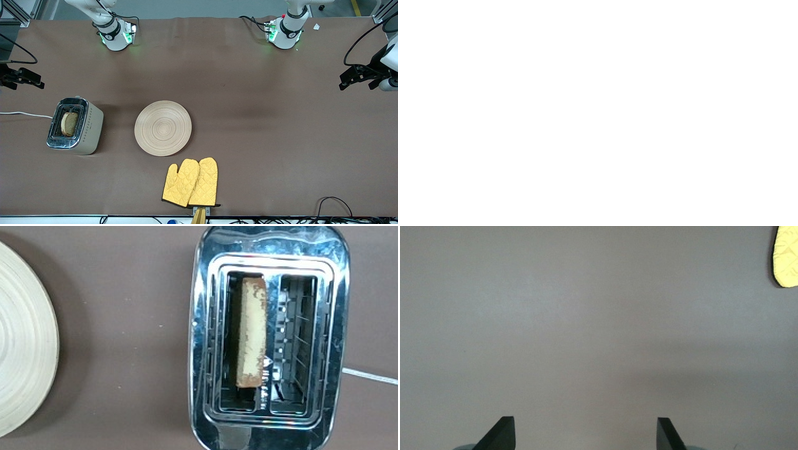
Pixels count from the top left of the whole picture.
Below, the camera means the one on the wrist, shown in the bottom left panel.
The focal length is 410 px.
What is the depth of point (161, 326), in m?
0.582
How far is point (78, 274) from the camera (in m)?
0.570
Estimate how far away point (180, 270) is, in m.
0.566
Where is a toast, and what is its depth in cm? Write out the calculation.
Position in the image: (250, 331)
Opposite edges: (249, 386), (255, 278)
Span in the image = √((255 - 249)² + (386 - 278)²) = 108 px
Actual span ≈ 10.1 cm
Depth = focal length · actual span / span in the image = 410 · 10.1 / 108 = 38.3 cm
